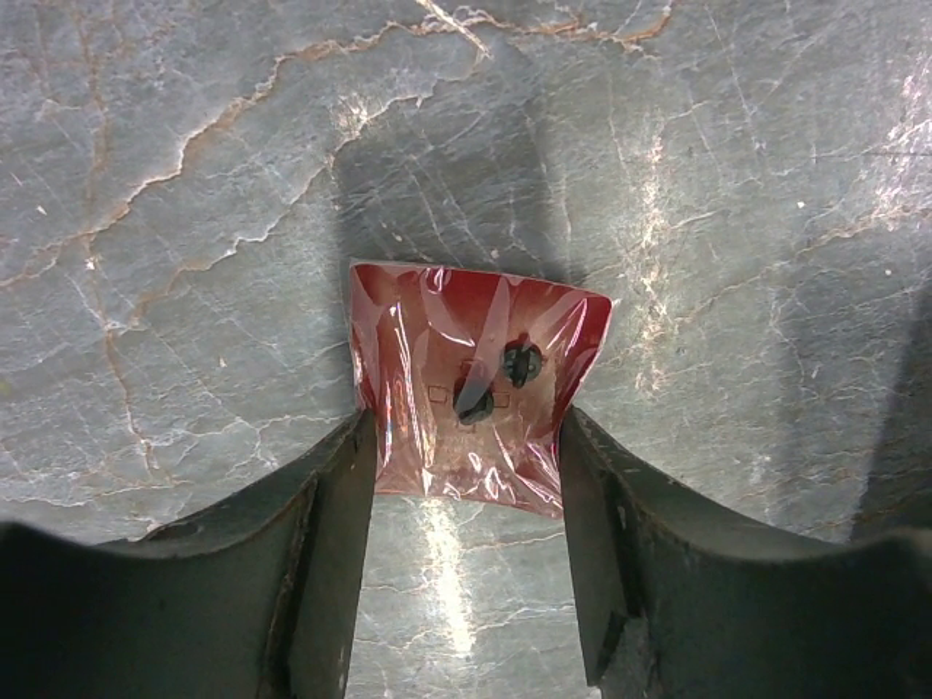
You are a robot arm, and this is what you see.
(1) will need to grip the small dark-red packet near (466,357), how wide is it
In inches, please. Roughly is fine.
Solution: 2 in
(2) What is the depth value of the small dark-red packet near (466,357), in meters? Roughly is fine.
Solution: 0.14 m
